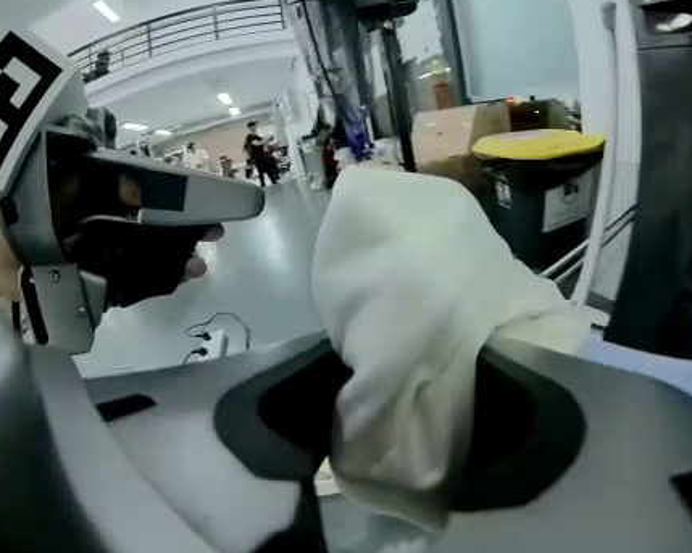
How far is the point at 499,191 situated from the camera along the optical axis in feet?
2.427

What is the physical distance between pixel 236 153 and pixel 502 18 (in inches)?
242.64

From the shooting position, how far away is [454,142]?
3.128 feet

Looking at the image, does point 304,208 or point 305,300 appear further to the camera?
point 304,208

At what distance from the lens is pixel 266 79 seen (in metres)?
4.623

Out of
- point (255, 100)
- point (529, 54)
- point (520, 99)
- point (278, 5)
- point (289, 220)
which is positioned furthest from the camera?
point (255, 100)

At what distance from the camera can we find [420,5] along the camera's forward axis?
107.2cm

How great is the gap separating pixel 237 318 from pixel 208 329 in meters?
0.152

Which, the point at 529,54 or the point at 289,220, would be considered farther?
the point at 289,220

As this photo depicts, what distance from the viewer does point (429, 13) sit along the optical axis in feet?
3.431

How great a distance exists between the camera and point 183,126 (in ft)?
15.684

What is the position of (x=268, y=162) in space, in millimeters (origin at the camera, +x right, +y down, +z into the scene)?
(-1739, -2331, 4828)

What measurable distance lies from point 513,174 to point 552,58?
2.896 feet

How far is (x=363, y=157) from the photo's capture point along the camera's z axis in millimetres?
2846

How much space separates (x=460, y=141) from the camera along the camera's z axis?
913mm

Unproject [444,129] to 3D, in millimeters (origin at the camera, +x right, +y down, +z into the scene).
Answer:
(481, -732, 1005)

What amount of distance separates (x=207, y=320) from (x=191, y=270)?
1.226 meters

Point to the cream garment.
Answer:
[413, 311]
